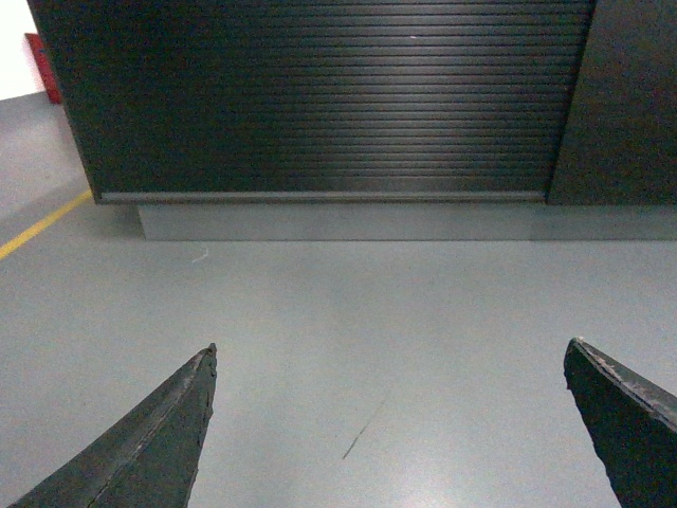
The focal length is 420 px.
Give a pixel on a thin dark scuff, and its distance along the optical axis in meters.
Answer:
[363, 429], 0.767 meters

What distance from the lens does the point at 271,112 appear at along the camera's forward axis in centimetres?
115.9

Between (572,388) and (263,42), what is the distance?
116.7cm

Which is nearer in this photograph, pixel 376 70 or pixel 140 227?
pixel 376 70

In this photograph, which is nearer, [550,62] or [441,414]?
[441,414]

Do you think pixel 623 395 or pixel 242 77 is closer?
pixel 623 395

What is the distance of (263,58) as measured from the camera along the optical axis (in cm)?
109.3

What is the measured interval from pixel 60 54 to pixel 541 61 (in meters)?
1.233

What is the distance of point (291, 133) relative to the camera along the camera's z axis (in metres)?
1.188

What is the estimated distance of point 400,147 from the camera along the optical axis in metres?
1.194

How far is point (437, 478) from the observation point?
678 millimetres

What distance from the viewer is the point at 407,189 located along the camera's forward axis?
125.2cm

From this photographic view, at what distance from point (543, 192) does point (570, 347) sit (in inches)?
49.31

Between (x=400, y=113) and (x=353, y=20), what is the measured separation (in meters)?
0.256

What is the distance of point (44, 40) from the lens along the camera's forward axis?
1067mm

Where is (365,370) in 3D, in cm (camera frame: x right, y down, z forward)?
(3.9, 22.6, 88.7)

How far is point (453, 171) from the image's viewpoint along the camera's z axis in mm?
1220

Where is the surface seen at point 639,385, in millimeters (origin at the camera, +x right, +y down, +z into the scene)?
(56, 23, 80)
